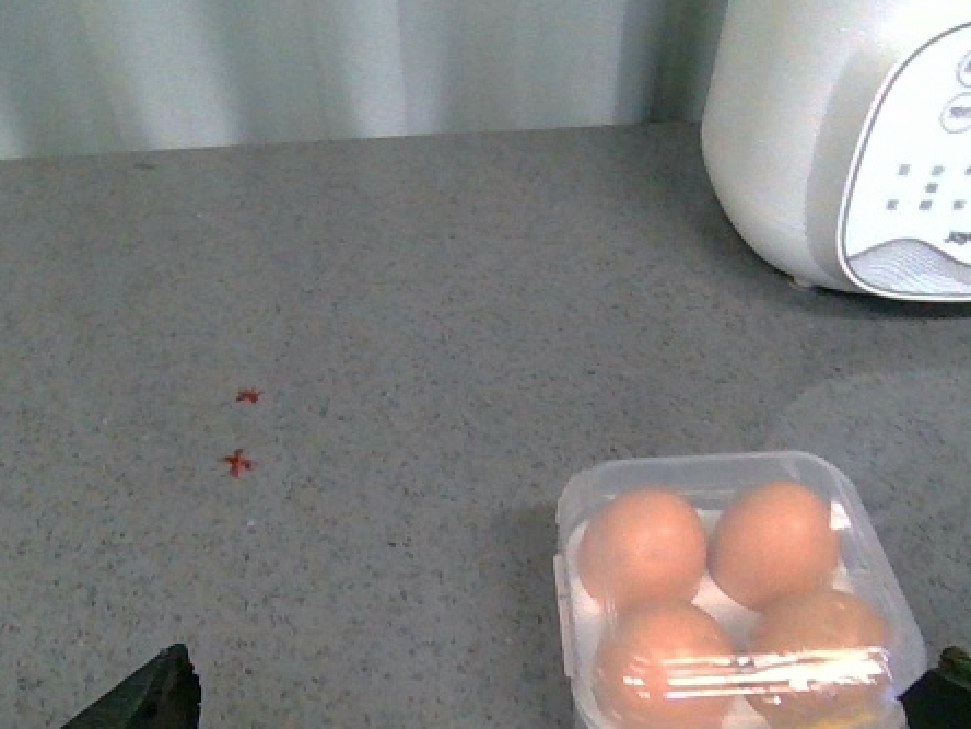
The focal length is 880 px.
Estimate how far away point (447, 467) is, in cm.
38.4
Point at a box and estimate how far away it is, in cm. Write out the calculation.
Pixel: (797, 712)
Edges: (566, 660), (919, 636)
Span in pixels = √((919 − 566)² + (660 − 636)²) = 354 px
Physical span ≈ 10.1 cm
Depth = focal length × physical span / span in pixels = 880 × 10.1 / 354 = 25.1 cm
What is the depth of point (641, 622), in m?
0.252
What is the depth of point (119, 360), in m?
0.447
